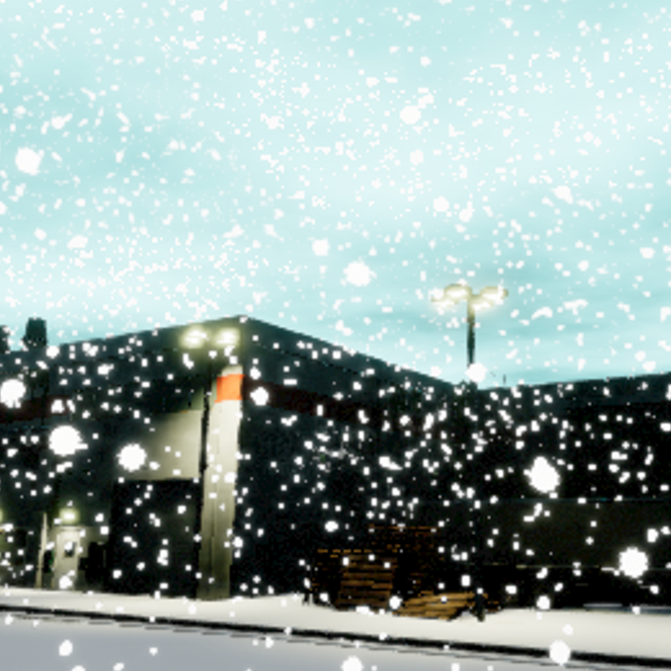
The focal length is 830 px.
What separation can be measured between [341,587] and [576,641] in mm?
9683

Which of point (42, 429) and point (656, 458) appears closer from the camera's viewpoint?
point (656, 458)

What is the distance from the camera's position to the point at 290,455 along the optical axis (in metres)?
36.5

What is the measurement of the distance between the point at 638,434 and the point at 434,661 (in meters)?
20.0

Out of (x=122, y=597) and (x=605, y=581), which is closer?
(x=605, y=581)

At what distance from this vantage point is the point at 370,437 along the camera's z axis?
1658 inches

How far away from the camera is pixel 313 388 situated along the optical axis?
126 ft

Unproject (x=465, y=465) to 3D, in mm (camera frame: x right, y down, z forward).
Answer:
(8003, 7793, 50703)

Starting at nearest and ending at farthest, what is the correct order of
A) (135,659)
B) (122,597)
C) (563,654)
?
(563,654) → (135,659) → (122,597)

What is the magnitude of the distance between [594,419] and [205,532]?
1738 centimetres

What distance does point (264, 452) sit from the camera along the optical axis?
3508 centimetres

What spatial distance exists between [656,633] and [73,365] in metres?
28.4

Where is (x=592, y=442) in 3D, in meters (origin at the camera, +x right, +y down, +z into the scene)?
(11.41, 4.68, 36.67)

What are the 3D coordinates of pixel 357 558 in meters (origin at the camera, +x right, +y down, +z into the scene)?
(0.82, 7.47, 28.78)

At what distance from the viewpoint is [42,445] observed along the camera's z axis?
38.8m

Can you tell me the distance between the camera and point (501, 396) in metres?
51.0

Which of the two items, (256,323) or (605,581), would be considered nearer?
(605,581)

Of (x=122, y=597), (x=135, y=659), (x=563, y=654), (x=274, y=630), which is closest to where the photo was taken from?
(x=563, y=654)

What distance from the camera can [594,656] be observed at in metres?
18.5

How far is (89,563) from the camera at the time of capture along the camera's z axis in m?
36.6

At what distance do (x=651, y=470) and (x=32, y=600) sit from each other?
82.0 ft

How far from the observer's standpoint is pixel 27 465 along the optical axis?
133ft

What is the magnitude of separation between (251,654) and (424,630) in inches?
191
